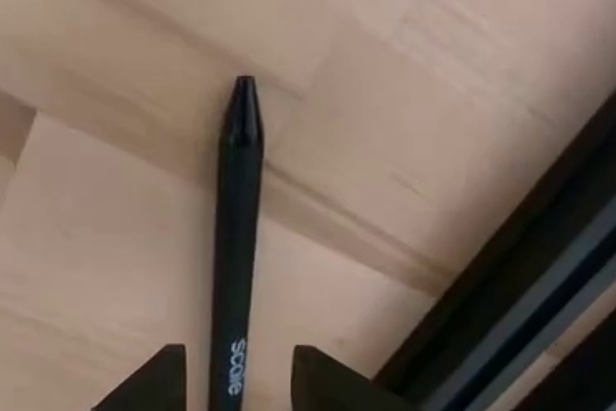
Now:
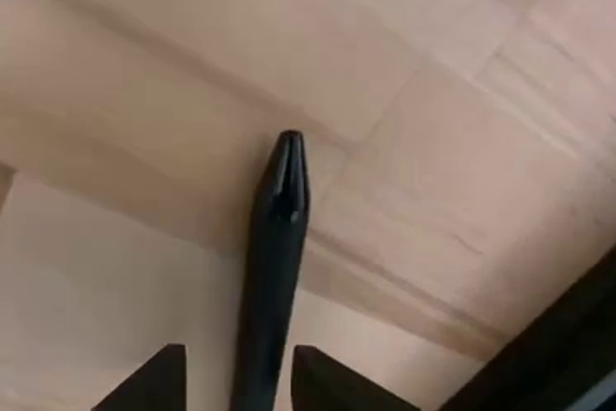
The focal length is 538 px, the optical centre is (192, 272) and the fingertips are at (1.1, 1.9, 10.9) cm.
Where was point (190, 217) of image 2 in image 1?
[170, 151]
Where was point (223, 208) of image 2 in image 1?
[196, 145]
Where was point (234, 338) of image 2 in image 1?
[212, 261]
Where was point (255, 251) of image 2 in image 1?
[223, 183]
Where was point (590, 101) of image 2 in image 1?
[489, 57]
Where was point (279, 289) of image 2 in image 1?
[240, 214]
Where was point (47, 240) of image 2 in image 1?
[59, 170]
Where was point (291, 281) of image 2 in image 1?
[252, 208]
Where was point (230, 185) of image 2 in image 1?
[201, 125]
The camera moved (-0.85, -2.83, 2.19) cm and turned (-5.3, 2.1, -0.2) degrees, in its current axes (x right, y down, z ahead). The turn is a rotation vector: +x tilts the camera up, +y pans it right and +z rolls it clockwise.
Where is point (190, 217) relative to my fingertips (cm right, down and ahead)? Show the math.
Same point in image 1: (170, 151)
Lens distortion: small
Corrected for the turn = (170, 151) rotated by (5.3, -2.1, 0.2) degrees = (150, 97)
Shift in y = 97 − 217 = -120 px
Pixels from centre = 97 − 272 = -175 px
Depth = (focal length × move down − pixels from centre × move ahead) ÷ shift = (538 × (-2.83) − (-175) × 2.19) ÷ (-120) = (-1522.54 − (-383.25)) ÷ (-120) = -1139.29 ÷ (-120) = 9.5 cm
Right of the camera = (x − centre x) × depth ÷ focal length = (190 − 192) × 9.5 ÷ 538 = 0.0 cm
Down from the camera = (y − centre y) × depth ÷ focal length = (217 − 272) × 9.5 ÷ 538 = -1.0 cm
Offset = (right, down, depth) − fingertips = (0.0, -1.0, 9.5) − (1.1, 1.9, 10.9) = (-1.1, -2.9, -1.4) cm
Would closing now pinch that exact spot? no
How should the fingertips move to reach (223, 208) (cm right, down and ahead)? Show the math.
Same point in image 1: (196, 145)
Lens distortion: small
Corrected for the turn = (196, 145) rotated by (5.3, -2.1, 0.2) degrees = (177, 91)
Shift in y = 91 − 208 = -117 px
Pixels from centre = 91 − 272 = -181 px
Depth = (focal length × move down − pixels from centre × move ahead) ÷ shift = (538 × (-2.83) − (-181) × 2.19) ÷ (-117) = (-1522.54 − (-396.39)) ÷ (-117) = -1126.15 ÷ (-117) = 9.6 cm
Right of the camera = (x − centre x) × depth ÷ focal length = (223 − 192) × 9.6 ÷ 538 = 0.6 cm
Down from the camera = (y − centre y) × depth ÷ focal length = (208 − 272) × 9.6 ÷ 538 = -1.1 cm
Offset = (right, down, depth) − fingertips = (0.6, -1.1, 9.6) − (1.1, 1.9, 10.9) = (-0.5, -3.0, -1.3) cm
Would closing now pinch that exact spot? no
